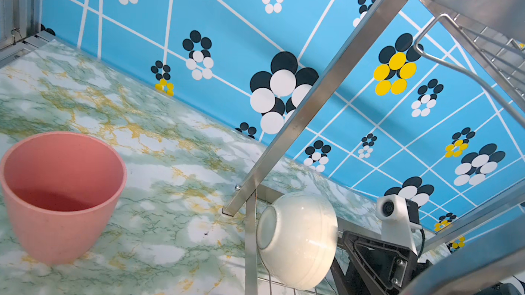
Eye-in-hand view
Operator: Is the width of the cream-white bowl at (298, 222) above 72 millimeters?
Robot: yes
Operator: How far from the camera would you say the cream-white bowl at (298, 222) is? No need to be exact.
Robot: It's about 304 millimeters away.
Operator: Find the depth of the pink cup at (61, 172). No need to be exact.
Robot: It's about 236 millimeters away.
